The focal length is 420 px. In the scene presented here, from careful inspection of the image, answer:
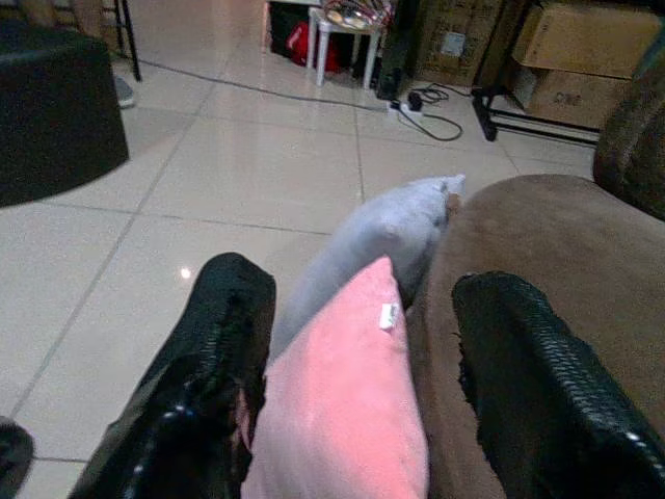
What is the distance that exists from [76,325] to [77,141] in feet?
1.552

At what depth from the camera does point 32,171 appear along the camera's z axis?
0.954 m

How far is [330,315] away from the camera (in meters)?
0.439

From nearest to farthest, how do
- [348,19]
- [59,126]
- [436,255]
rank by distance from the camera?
[436,255]
[59,126]
[348,19]

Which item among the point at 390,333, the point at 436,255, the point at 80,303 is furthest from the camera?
the point at 80,303

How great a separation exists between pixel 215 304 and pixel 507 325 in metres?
0.052

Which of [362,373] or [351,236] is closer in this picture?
[362,373]

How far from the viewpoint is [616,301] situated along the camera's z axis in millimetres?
372

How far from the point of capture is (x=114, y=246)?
3.011ft

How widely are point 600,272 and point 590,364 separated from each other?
40.1 cm

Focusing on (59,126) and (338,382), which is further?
(59,126)

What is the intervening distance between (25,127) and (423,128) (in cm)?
119.4

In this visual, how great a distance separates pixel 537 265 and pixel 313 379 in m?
0.241

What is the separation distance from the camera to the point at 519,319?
74 millimetres

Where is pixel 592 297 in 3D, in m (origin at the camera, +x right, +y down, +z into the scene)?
(0.229, 0.047, 0.375)

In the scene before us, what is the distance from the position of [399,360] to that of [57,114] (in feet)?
3.143

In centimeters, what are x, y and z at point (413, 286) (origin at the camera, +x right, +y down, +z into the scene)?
(9.7, 5.1, 52.4)

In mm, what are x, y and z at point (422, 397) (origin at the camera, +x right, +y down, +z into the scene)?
(77, 134, 371)

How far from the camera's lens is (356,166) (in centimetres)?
128.7

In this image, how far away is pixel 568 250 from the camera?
430 mm

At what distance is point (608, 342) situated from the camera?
0.336 metres

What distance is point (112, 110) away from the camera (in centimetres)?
105.4
